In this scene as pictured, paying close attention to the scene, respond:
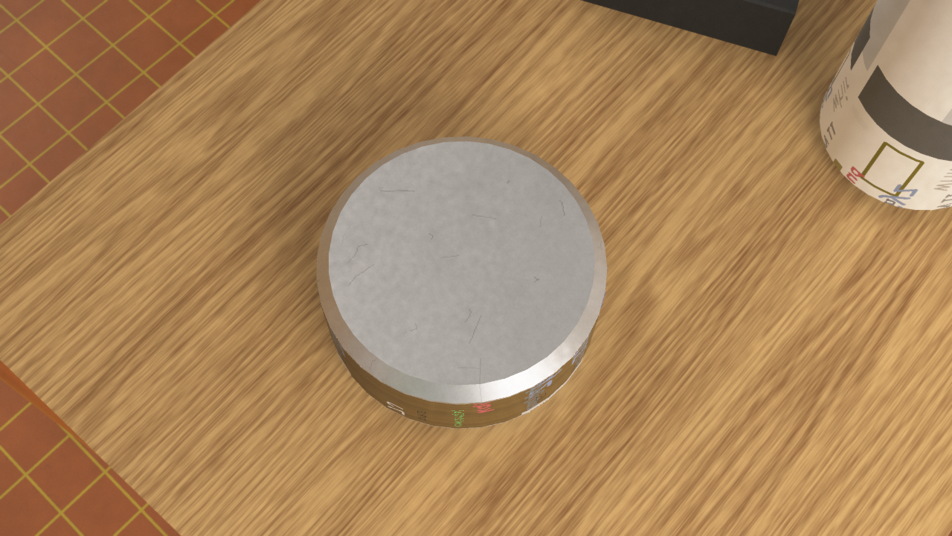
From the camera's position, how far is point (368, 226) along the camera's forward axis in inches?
12.59

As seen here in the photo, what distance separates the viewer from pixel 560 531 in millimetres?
320

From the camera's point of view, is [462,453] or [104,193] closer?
[462,453]

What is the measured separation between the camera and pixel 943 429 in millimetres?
334

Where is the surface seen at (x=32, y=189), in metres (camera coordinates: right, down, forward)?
(-0.348, -0.062, 0.858)

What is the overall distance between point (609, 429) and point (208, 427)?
122 millimetres

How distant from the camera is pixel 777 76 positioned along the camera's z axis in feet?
1.258

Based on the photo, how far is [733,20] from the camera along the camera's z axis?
376 millimetres

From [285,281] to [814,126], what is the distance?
0.612ft

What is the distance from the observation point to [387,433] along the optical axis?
1.087ft

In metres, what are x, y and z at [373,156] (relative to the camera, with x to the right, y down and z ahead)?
(-0.034, -0.037, 0.369)

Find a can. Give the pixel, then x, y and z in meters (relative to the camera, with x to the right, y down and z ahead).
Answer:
(461, 281), at (-0.004, 0.004, 0.313)

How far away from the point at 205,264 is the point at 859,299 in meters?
0.210

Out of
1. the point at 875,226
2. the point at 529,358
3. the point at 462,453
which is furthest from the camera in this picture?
the point at 875,226

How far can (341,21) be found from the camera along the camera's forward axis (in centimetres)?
39.0

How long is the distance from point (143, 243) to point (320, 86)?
0.265 feet

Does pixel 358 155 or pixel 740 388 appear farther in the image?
pixel 358 155

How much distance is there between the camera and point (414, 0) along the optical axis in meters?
0.395
